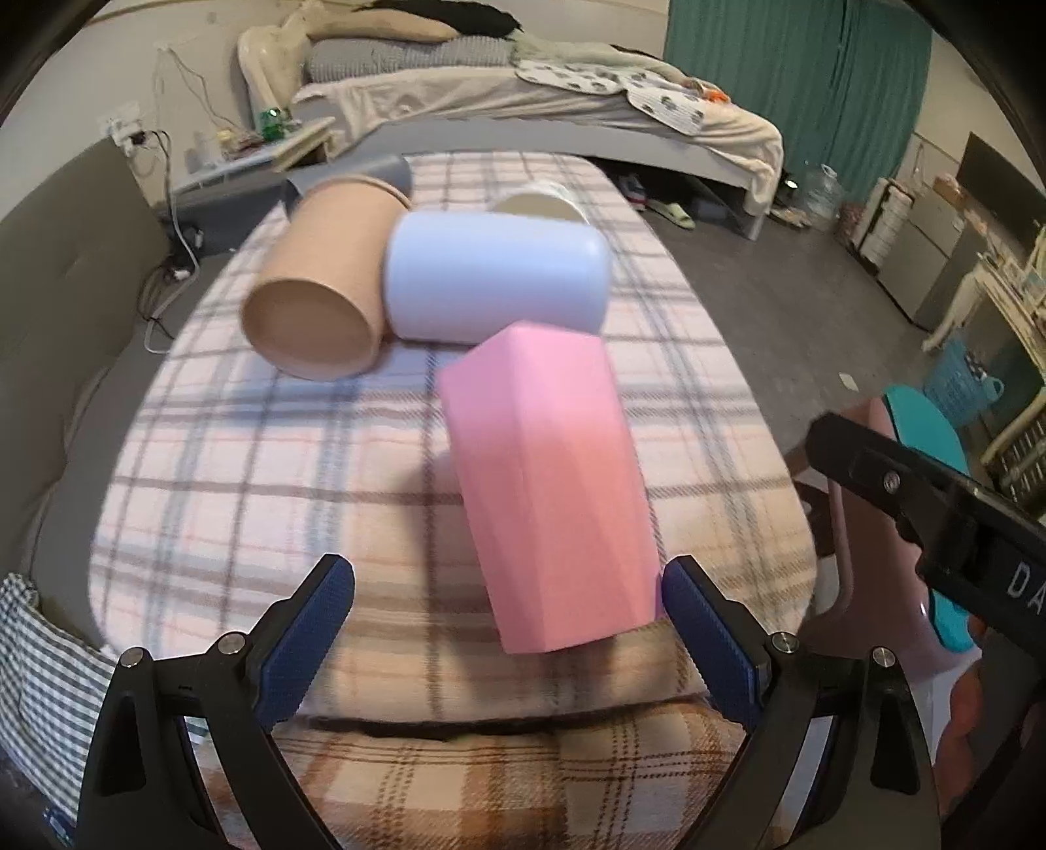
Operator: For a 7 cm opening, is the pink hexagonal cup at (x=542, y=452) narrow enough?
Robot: yes
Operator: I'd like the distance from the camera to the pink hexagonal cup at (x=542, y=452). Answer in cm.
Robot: 10.6 cm
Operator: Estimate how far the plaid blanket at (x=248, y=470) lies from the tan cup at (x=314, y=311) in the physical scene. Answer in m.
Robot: 0.084 m
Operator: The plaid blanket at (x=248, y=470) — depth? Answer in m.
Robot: 0.169 m
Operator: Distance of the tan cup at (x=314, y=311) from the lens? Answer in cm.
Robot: 15.9 cm
